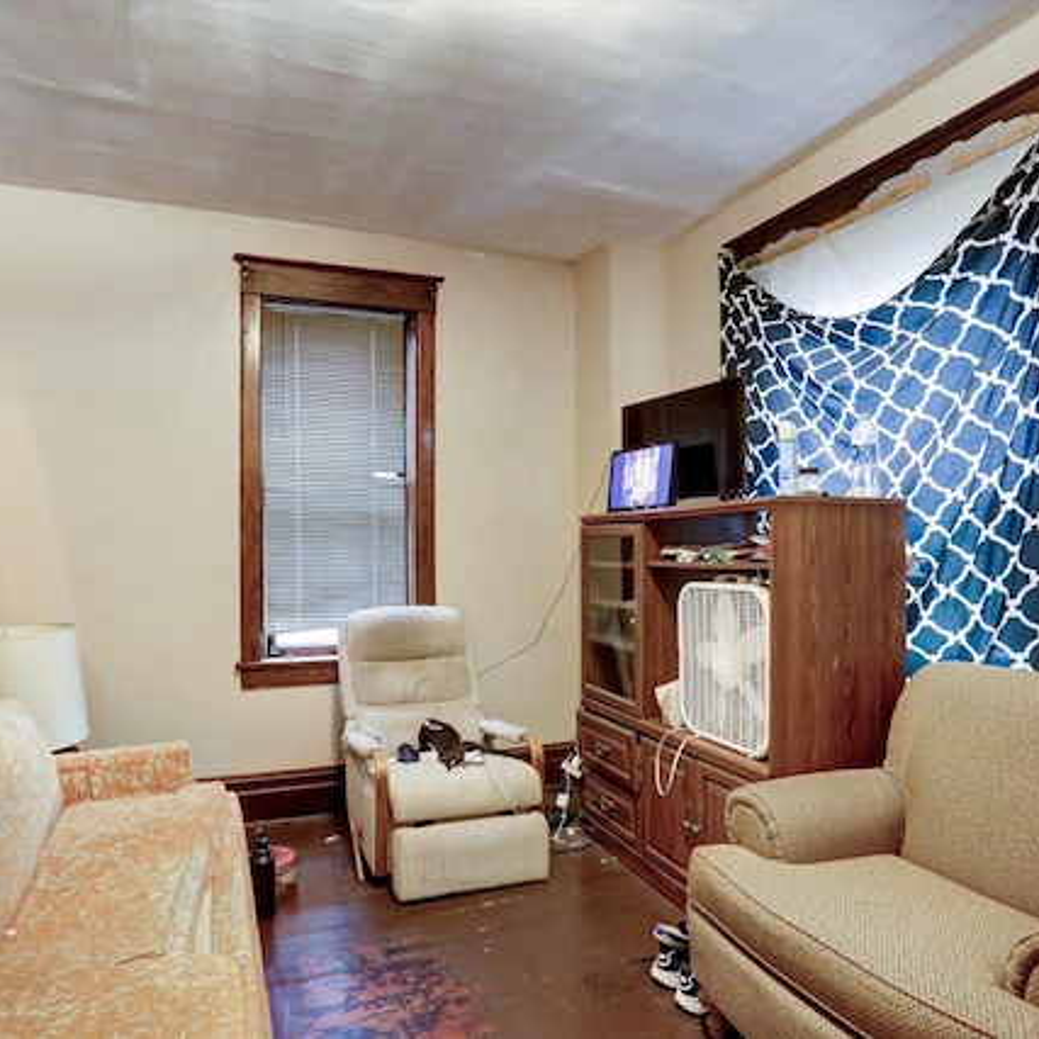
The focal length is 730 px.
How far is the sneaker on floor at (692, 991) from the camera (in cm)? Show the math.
Edge pixels: (684, 973), (699, 1017)
Actual size ~ 13.0 cm
Size in the image = sqrt((699 - 684)**2 + (1017 - 973)**2) = 46 px
Distance = focal length * actual size / size in the image = 730 * 13.0 / 46 = 206.3 cm
